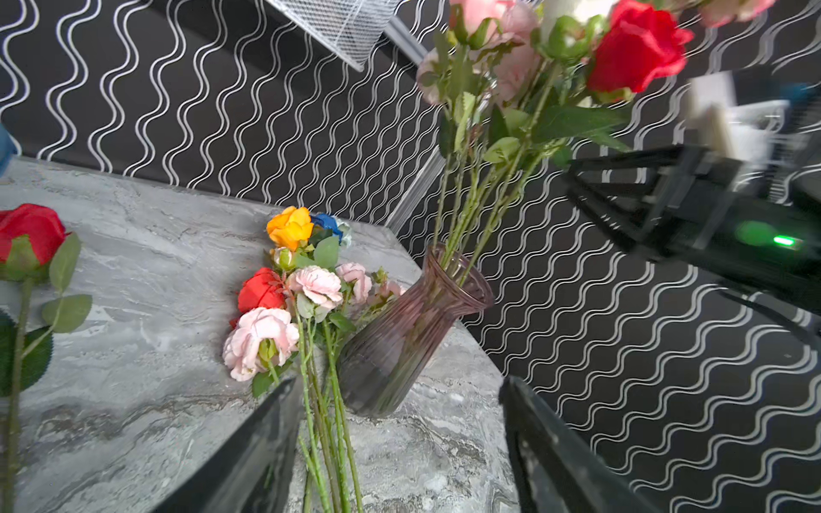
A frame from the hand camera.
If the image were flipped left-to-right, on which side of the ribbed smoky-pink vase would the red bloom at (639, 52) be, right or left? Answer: left
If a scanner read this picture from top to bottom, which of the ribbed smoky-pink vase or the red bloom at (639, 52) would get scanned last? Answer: the ribbed smoky-pink vase
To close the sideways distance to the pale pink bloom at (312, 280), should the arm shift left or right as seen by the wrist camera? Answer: left
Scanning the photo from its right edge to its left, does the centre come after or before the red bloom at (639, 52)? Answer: after
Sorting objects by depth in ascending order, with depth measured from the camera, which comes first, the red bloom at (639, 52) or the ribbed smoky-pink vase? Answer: the red bloom
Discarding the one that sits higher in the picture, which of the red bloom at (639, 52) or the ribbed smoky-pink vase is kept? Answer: the ribbed smoky-pink vase
